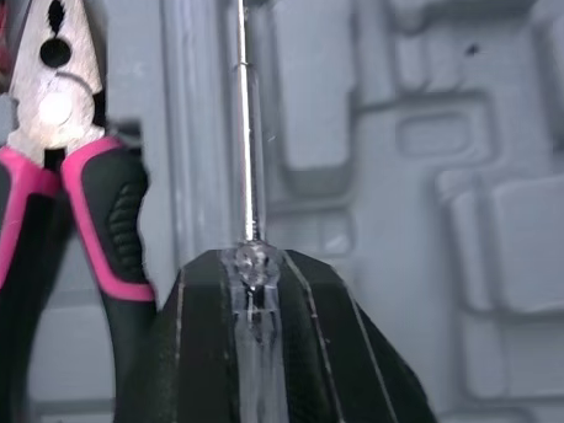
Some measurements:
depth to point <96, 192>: 115 millimetres.
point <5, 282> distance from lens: 110 millimetres.
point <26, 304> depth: 119 millimetres.
